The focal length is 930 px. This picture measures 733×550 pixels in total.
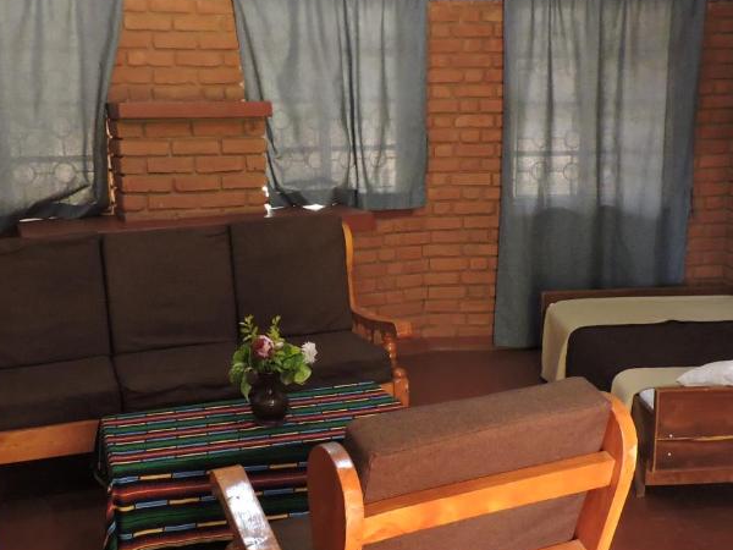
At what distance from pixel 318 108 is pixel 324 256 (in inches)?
39.7

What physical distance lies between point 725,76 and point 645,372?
2.42 meters

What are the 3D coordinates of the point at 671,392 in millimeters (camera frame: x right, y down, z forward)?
(1084, 419, 3238)

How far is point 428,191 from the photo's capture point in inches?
212

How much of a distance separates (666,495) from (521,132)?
7.94ft

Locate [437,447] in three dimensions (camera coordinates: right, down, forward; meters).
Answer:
(0.13, 0.30, 1.61)

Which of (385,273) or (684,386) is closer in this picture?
(684,386)

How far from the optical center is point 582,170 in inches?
210

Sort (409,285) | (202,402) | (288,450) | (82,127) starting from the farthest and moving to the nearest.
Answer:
(409,285), (82,127), (202,402), (288,450)

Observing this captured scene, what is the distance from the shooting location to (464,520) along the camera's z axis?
1716 millimetres

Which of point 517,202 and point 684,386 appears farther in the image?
point 517,202

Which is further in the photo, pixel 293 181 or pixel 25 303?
pixel 293 181

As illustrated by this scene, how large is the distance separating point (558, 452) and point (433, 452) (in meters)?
0.31

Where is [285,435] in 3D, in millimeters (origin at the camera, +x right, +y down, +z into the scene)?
(-270, 537, 3076)

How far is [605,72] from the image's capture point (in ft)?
17.2

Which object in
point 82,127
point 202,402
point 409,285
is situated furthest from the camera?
point 409,285

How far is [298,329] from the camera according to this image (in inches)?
170

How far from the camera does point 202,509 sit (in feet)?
9.38

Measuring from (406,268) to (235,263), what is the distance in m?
1.43

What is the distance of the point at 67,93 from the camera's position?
15.1ft

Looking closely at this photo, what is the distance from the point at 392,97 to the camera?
16.9ft

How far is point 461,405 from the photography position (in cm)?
172

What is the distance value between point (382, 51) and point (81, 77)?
1.58 meters
